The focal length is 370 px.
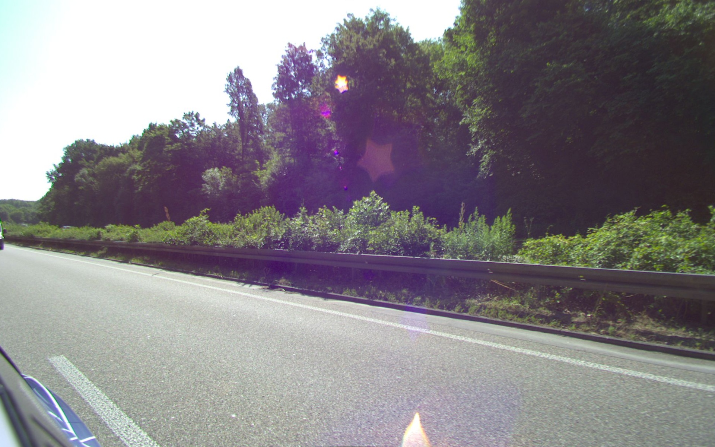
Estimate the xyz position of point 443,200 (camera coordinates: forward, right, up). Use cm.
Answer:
(2550, 627, 147)

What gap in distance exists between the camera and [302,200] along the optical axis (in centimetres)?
3485

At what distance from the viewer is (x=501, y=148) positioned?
23.2 metres

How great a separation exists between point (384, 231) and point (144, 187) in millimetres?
54173

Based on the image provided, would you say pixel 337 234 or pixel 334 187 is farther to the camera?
pixel 334 187

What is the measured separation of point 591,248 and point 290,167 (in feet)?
109

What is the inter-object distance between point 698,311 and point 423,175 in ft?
74.5

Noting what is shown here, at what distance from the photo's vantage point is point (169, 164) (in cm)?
5302

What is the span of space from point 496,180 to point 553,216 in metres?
5.10

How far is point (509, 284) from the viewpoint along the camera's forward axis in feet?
21.4

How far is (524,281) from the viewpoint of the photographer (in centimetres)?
581

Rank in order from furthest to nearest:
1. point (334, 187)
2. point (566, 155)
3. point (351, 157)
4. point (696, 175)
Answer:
point (351, 157)
point (334, 187)
point (566, 155)
point (696, 175)

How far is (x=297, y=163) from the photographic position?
125 ft

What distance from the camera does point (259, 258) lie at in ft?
34.2

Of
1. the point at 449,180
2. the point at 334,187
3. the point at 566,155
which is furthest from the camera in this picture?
the point at 334,187

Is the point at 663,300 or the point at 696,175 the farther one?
the point at 696,175

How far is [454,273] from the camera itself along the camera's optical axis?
655cm

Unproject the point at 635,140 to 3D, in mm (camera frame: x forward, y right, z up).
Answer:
(15990, 12181, 3425)

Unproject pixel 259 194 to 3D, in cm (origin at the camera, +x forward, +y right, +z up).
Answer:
(4014, -995, 291)

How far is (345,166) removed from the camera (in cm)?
2940

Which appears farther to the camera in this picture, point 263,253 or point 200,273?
point 200,273

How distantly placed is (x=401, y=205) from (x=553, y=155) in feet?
34.5

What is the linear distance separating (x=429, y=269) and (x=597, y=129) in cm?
1509
